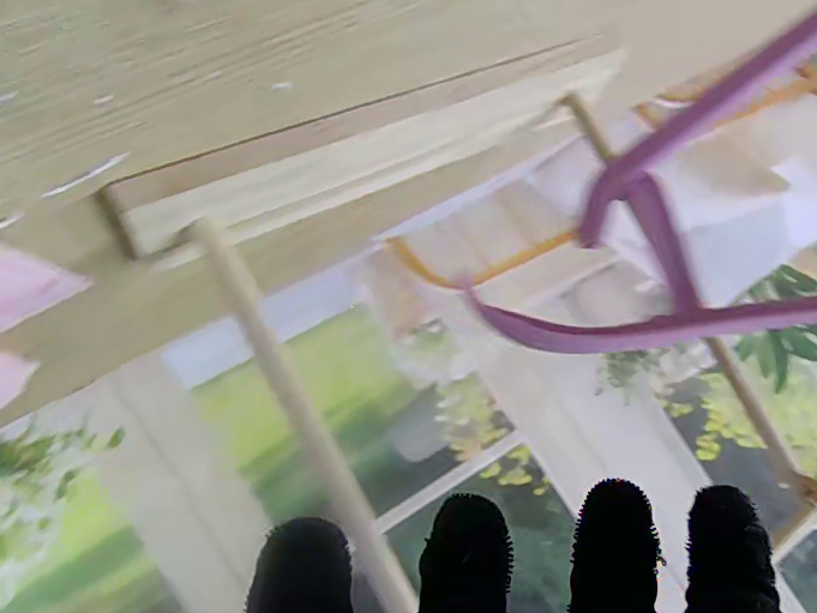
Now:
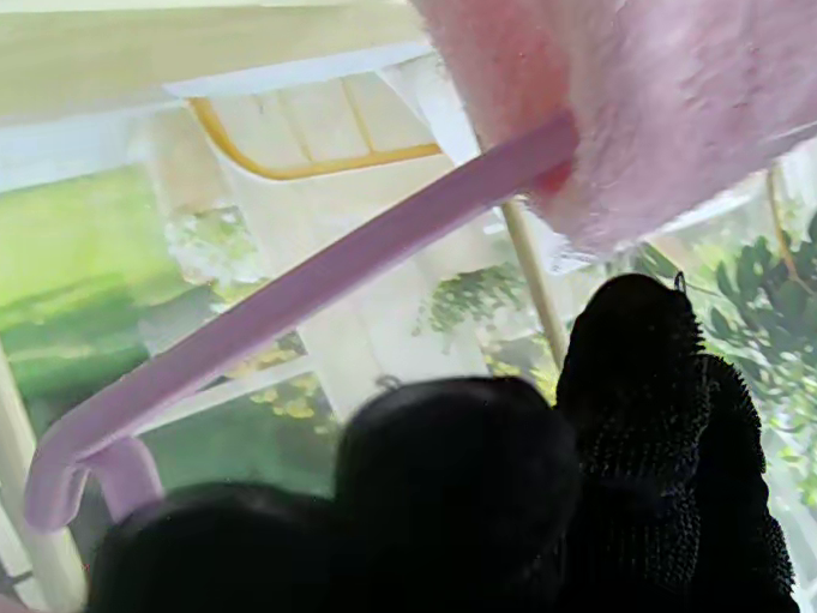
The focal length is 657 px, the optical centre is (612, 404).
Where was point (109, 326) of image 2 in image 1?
[368, 436]
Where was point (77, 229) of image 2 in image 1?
[330, 364]
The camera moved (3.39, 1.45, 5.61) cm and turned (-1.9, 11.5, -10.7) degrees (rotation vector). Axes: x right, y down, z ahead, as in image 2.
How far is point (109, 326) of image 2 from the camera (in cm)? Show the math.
In image 1: (368, 436)
Lens distortion: small
With the camera's turn undone = (368, 436) rotated by (1.9, -11.5, 10.7) degrees = (204, 353)
Parallax in x = 204 - 109 = 95 px
Pixels from centre = 204 - 612 = -408 px
Depth = (focal length * move right - pixels from centre * move ahead) / parallax = (657 * 3.39 - (-408) * 5.61) / 95 = (2227.23 - (-2288.88)) / 95 = 4516.11 / 95 = 47.5 cm
